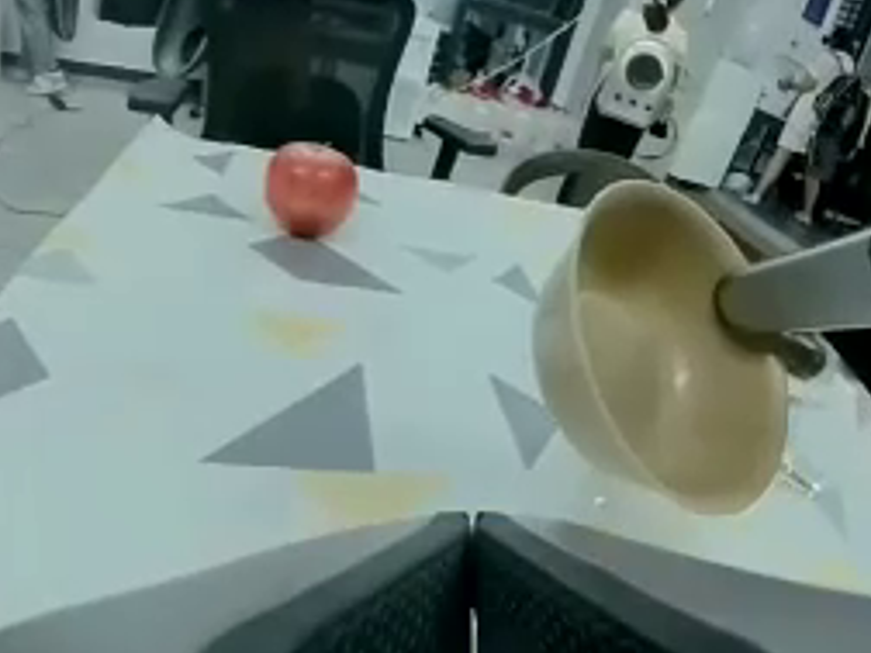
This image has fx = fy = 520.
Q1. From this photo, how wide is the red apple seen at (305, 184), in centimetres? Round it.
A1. 7 cm.

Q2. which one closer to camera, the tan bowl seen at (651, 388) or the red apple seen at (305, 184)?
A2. The tan bowl.

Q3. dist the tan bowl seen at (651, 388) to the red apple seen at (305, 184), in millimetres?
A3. 312 mm.

